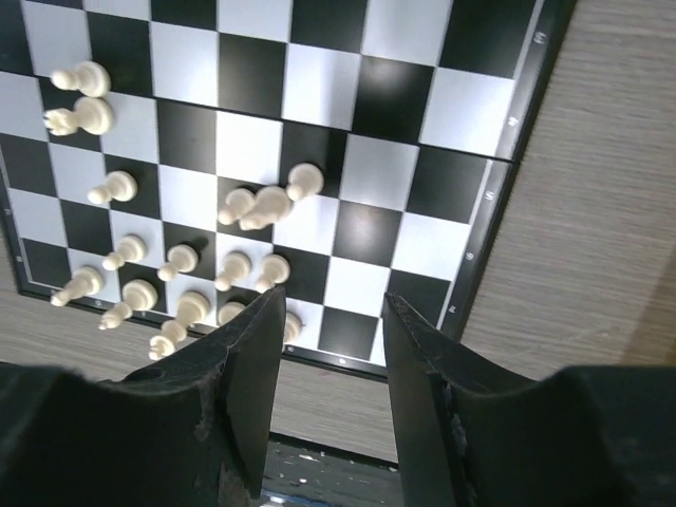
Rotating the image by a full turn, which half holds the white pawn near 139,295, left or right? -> left
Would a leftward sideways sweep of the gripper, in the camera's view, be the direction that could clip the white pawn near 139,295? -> yes
